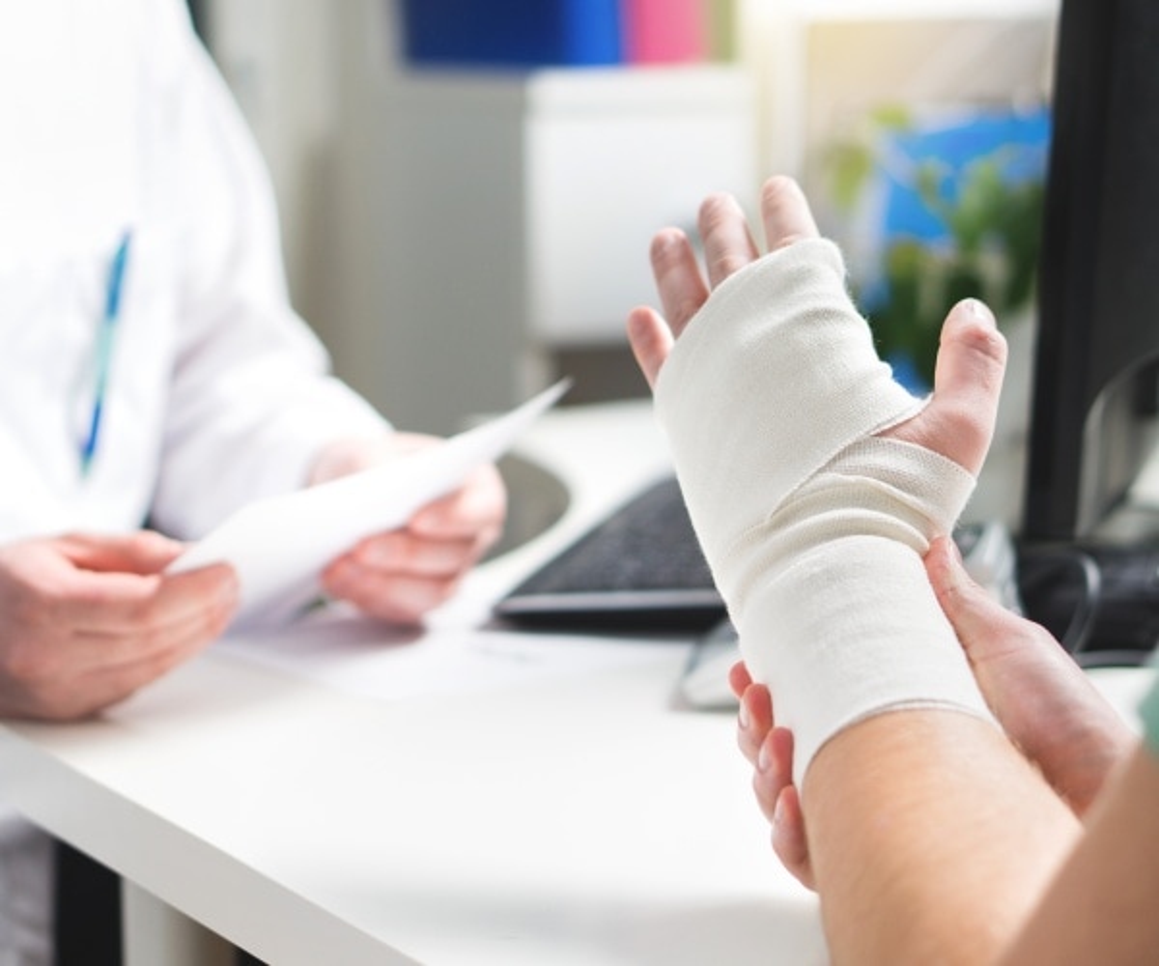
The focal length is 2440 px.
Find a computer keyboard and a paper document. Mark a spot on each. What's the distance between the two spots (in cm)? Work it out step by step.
Computer keyboard: pixel (624, 572), depth ≈ 142.5 cm
Paper document: pixel (342, 514), depth ≈ 127.3 cm
Gap in the image plane ≈ 15.4 cm
Depth gap = 142.5 - 127.3 = 15.2 cm
Distance = √(gap in the image plane² + depth gap²) = √(15.4² + 15.2²) = 21.6 cm
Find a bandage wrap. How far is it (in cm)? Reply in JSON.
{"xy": [812, 499], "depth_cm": 101.9}
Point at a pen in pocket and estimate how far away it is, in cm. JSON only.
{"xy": [105, 348], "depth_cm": 152.4}
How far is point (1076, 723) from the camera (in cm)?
98.7
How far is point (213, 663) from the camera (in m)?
1.335
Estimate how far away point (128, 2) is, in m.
1.588
